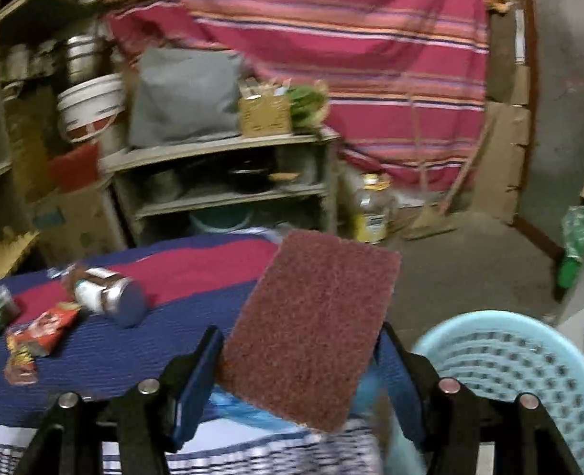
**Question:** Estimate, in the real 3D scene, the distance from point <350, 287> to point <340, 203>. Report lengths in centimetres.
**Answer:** 121.4 centimetres.

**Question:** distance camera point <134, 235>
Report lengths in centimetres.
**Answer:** 96.8 centimetres.

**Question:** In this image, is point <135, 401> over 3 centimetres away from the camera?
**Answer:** Yes.

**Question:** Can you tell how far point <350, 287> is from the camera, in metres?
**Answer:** 0.120 metres.

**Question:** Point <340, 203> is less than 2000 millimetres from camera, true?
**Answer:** Yes.

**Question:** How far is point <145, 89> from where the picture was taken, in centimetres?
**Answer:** 86.4 centimetres.

